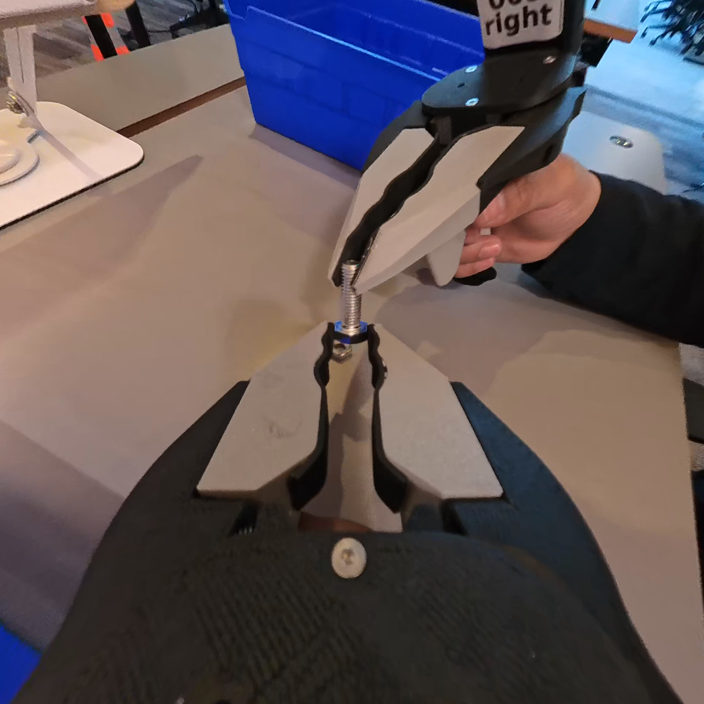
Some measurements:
the spot at (x=43, y=593) camera distance = 14 cm
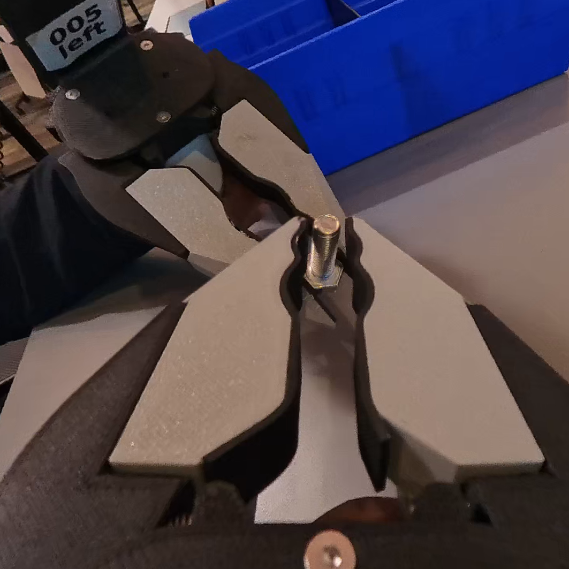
the spot at (x=280, y=234) camera distance = 12 cm
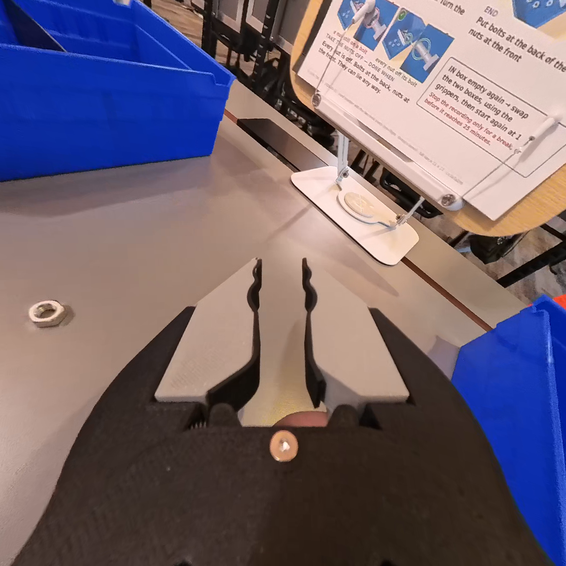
the spot at (x=244, y=49) camera distance = 223 cm
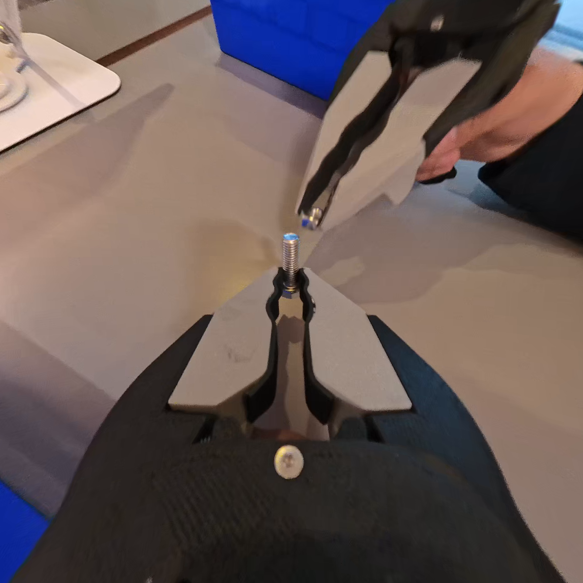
the spot at (x=414, y=369) camera distance = 7 cm
